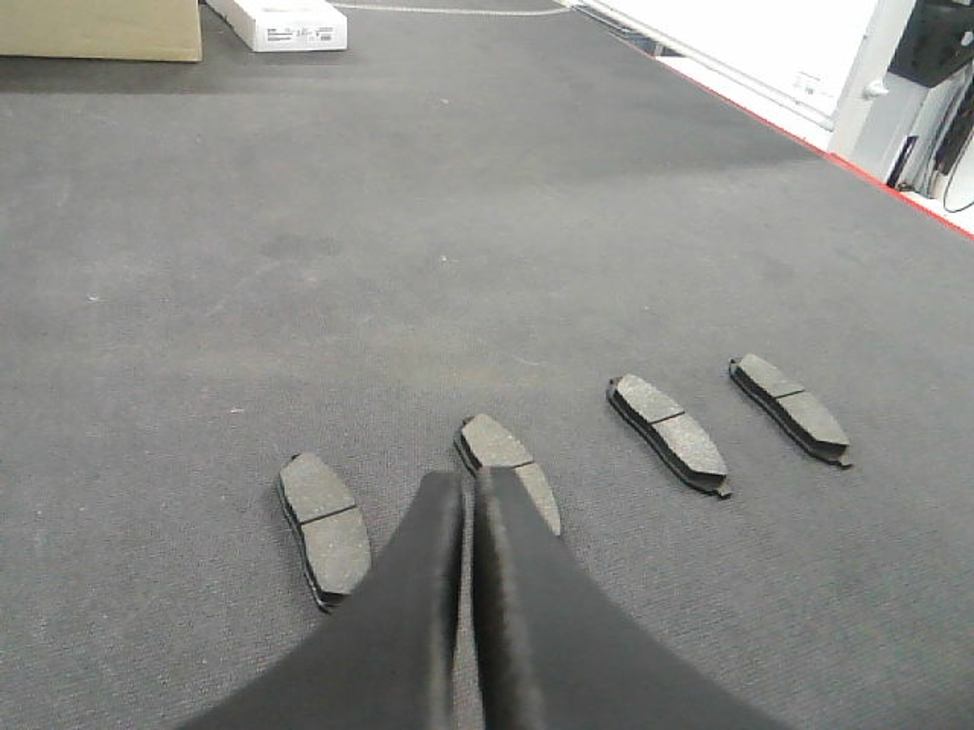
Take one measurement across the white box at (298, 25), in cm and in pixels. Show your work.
Real span: about 17.0 cm
Endpoints: (230, 25), (346, 25)
Span in pixels = 346 - 230 = 116 px
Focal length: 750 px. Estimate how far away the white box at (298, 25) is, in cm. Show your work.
Depth = focal length * real span / span in pixels = 750 * 17.0 / 116 = 109.9 cm
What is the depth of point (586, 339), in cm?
58.9
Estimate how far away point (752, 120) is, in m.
1.097
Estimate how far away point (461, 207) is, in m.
0.748
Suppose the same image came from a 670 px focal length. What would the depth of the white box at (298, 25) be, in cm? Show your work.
Depth = focal length * real span / span in pixels = 670 * 17.0 / 116 = 98.2 cm
